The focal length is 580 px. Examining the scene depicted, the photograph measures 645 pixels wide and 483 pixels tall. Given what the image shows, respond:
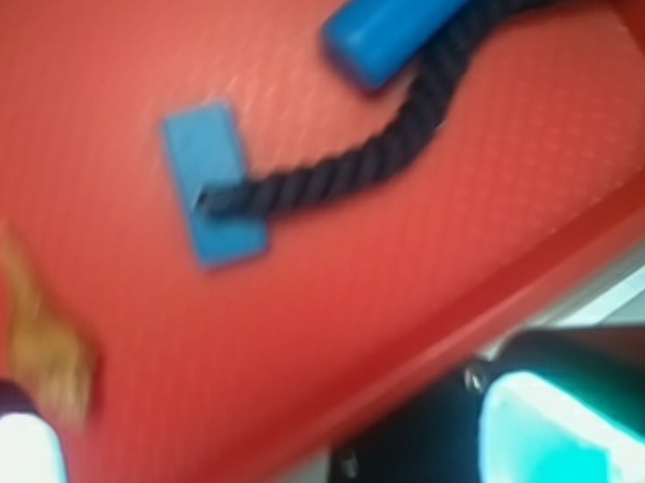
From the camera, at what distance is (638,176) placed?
0.247 meters

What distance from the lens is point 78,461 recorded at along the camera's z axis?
0.804 feet

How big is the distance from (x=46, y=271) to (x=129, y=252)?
3.8 cm

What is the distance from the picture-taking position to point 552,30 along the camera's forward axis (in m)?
0.246

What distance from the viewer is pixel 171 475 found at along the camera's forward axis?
0.809 feet

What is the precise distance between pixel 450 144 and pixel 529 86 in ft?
0.137

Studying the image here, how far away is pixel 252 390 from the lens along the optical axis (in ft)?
0.810

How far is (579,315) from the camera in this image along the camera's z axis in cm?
25.2

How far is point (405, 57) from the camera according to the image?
22.1cm

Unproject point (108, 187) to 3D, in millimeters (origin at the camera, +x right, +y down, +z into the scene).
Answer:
(-92, -23, 242)

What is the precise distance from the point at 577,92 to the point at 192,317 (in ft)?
0.621

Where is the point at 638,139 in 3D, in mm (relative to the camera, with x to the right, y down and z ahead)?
(135, -43, 249)

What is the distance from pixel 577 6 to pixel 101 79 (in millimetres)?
207

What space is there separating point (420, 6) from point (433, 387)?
0.486 ft

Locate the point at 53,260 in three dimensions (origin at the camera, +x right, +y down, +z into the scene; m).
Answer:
(-0.116, 0.009, 0.242)

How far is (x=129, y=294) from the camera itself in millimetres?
244

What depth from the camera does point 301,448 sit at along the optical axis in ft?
0.777

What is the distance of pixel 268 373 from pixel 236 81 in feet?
0.409
